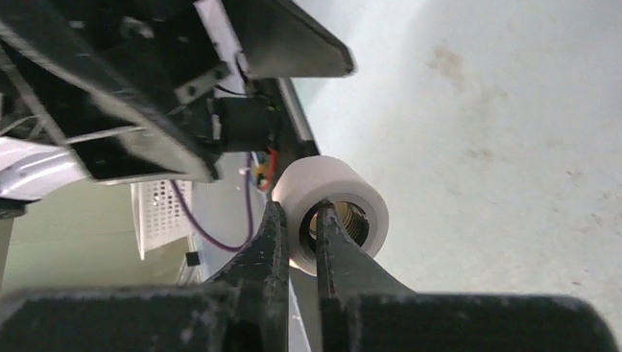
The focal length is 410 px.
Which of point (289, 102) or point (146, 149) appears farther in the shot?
point (289, 102)

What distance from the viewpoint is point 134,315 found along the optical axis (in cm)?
3.3

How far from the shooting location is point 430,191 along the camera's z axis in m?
0.279

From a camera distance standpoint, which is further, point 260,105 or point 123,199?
point 123,199

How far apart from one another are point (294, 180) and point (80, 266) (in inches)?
75.00

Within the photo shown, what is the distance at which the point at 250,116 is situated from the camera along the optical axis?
0.443 meters

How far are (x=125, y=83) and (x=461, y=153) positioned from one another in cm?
19.2

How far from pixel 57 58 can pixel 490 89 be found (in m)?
0.213

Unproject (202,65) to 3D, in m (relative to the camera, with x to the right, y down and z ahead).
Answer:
(-0.063, -0.064, 0.234)

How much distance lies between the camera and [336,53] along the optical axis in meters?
0.189

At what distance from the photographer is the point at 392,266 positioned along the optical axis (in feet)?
1.050

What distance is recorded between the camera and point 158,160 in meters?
0.165

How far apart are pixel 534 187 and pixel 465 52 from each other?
0.293ft

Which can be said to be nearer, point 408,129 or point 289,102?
point 408,129

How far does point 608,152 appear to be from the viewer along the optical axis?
18.3 cm

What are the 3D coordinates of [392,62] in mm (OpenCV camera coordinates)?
(60, -84, 304)

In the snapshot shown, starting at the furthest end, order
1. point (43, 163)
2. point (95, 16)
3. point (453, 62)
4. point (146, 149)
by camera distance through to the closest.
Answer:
point (43, 163)
point (453, 62)
point (95, 16)
point (146, 149)

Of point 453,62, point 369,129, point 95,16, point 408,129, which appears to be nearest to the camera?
point 95,16

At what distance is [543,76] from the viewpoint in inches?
8.08

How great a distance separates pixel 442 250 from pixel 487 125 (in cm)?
8.7

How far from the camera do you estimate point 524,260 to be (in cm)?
22.2

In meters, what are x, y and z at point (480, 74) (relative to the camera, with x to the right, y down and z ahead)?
(0.098, -0.059, 0.238)

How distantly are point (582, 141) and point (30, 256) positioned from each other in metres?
1.878
